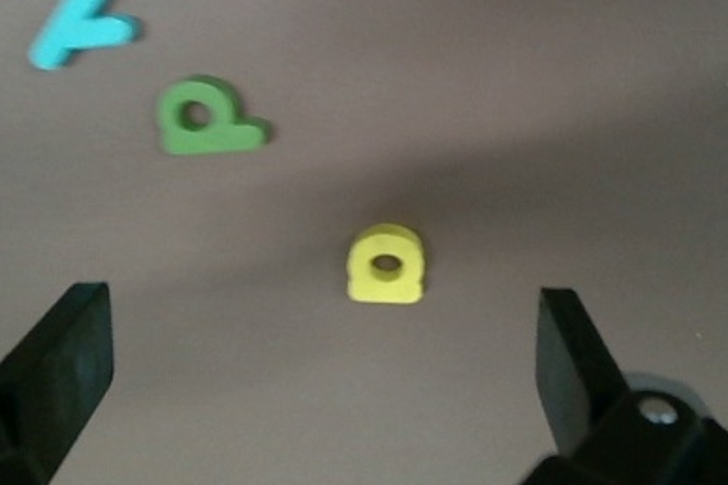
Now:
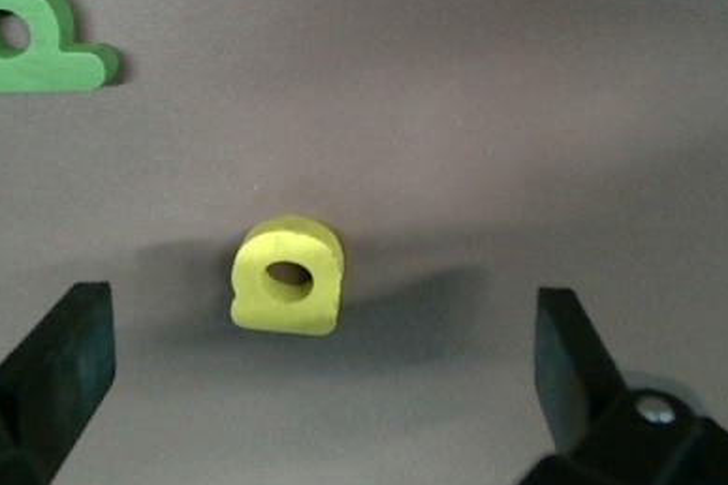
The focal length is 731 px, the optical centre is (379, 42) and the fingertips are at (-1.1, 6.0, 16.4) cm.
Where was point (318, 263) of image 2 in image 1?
[406, 254]
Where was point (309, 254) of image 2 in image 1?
[400, 248]
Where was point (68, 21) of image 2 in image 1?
[235, 104]
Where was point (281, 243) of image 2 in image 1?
[380, 242]
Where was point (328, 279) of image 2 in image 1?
[413, 264]
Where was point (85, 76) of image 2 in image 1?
[248, 139]
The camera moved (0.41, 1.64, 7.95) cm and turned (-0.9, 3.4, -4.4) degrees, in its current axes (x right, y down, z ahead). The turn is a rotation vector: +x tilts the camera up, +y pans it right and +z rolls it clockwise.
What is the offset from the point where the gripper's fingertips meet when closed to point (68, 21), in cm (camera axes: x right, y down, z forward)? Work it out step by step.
Match in image 1: (235, 104)
Lens distortion: small
Corrected for the turn = (235, 104) rotated by (0.9, -3.4, 4.4) degrees = (186, 80)
Disparity in x = 186 − 68 = 118 px
Pixels from centre = 186 − 379 = -193 px
Depth = (focal length × move right − pixels from centre × move ahead) / disparity = (731 × 0.41 − (-193) × 7.95) / 118 = (299.71 − (-1534.35)) / 118 = 1834.06 / 118 = 15.5 cm
Right of the camera = (x − centre x) × depth / focal length = (68 − 379) × 15.5 / 731 = -6.6 cm
Down from the camera = (y − centre y) × depth / focal length = (21 − 42) × 15.5 / 731 = -0.4 cm
Offset = (right, down, depth) − fingertips = (-6.6, -0.4, 15.5) − (-1.1, 6.0, 16.4) = (-5.5, -6.4, -0.9) cm
Between the fingers? no
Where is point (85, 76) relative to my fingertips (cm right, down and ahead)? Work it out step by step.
Match in image 1: (248, 139)
Lens distortion: small
Corrected for the turn = (248, 139) rotated by (0.9, -3.4, 4.4) degrees = (196, 116)
Disparity in x = 196 − 85 = 111 px
Pixels from centre = 196 − 379 = -183 px
Depth = (focal length × move right − pixels from centre × move ahead) / disparity = (731 × 0.41 − (-183) × 7.95) / 111 = (299.71 − (-1454.85)) / 111 = 1754.56 / 111 = 15.8 cm
Right of the camera = (x − centre x) × depth / focal length = (85 − 379) × 15.8 / 731 = -6.4 cm
Down from the camera = (y − centre y) × depth / focal length = (76 − 42) × 15.8 / 731 = 0.7 cm
Offset = (right, down, depth) − fingertips = (-6.4, 0.7, 15.8) − (-1.1, 6.0, 16.4) = (-5.3, -5.3, -0.6) cm
Between the fingers? no
